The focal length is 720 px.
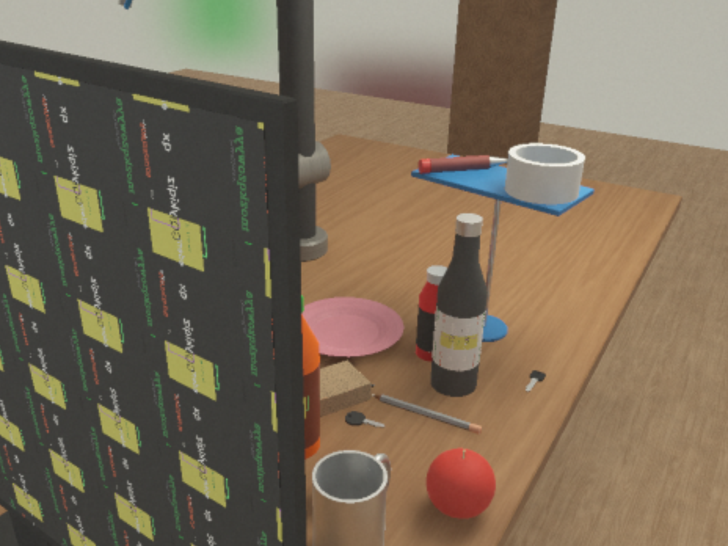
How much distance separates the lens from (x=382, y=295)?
1.145m

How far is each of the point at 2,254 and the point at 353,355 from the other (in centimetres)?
59.1

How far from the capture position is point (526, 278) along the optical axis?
47.65 inches

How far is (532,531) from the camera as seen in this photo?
1763mm

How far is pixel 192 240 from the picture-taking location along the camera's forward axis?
308mm

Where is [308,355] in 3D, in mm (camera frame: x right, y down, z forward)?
(-58, 85, 741)

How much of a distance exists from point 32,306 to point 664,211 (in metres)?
1.365

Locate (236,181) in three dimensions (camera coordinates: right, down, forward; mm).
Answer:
(-49, -35, 279)

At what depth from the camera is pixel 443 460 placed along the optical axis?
712mm

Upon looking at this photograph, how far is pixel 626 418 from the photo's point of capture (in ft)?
7.140

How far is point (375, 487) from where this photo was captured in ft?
2.189

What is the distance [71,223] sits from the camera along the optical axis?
36.1 centimetres

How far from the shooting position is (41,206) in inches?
14.62

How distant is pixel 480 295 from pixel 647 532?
48.76 inches

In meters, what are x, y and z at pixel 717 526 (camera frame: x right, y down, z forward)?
(0.886, 0.635, 1.792)
